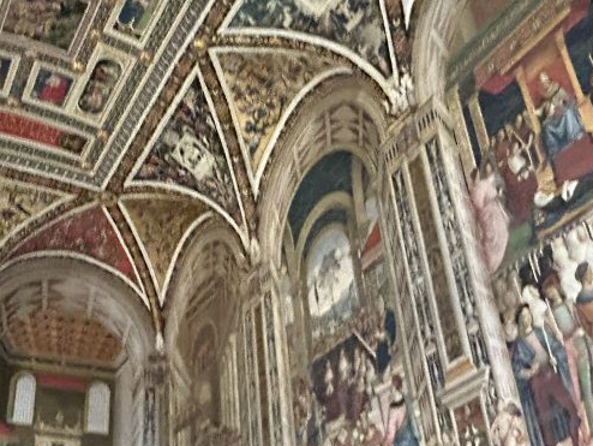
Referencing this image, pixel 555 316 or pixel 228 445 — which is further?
pixel 228 445

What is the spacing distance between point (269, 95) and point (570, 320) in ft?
18.6

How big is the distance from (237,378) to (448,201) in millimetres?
4718

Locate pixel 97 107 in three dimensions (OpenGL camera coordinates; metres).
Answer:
(-2.86, 1.66, -12.10)

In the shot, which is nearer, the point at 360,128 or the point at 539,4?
the point at 539,4

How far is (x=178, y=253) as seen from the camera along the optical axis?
14.4 m

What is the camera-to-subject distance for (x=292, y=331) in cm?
1102

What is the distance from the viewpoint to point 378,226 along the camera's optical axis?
9.76 meters

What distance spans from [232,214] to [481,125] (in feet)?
15.7

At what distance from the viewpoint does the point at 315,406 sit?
10101 mm

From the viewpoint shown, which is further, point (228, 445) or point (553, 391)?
point (228, 445)

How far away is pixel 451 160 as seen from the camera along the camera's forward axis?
8763 millimetres

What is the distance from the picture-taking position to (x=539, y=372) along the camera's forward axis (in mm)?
7211

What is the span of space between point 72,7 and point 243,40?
7.17ft

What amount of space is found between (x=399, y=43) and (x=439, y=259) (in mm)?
2648

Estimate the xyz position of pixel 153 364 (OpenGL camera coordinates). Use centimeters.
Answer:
(-241, -238, -1433)

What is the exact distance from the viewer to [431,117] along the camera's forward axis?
9103mm

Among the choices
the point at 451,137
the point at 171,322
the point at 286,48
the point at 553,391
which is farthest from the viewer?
the point at 171,322

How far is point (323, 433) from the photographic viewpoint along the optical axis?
9851 millimetres

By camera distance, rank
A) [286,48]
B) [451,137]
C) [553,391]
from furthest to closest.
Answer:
[286,48], [451,137], [553,391]

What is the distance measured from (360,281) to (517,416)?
2969mm

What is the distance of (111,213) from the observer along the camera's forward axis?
1400 centimetres

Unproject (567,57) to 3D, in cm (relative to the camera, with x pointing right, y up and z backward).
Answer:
(234, 145, -783)
